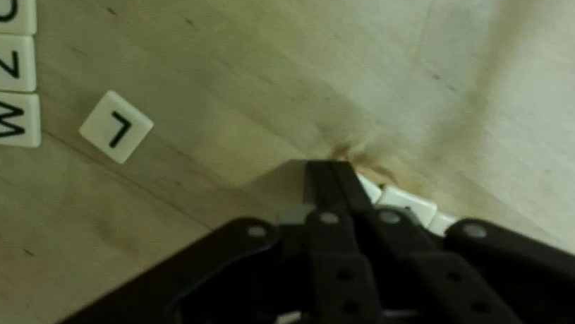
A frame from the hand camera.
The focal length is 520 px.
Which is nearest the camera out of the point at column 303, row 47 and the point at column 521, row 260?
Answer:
The point at column 521, row 260.
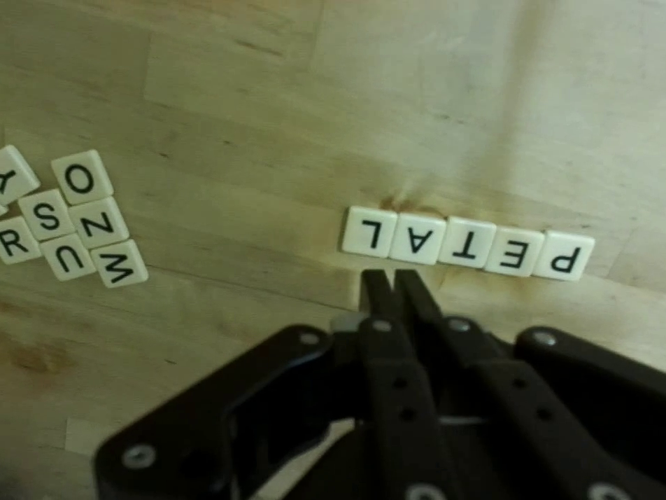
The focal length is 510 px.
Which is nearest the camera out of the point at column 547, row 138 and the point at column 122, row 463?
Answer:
The point at column 122, row 463.
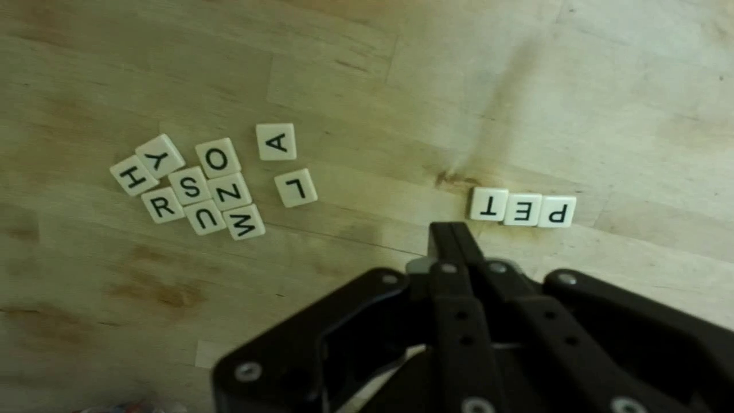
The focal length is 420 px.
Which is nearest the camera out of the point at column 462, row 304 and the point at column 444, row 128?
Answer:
The point at column 462, row 304.
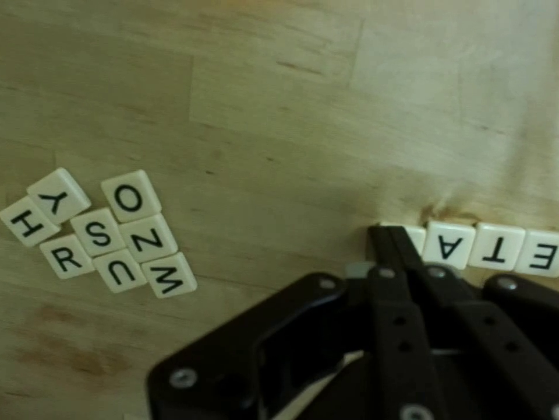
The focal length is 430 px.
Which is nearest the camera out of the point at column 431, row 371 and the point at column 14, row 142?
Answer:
The point at column 431, row 371.
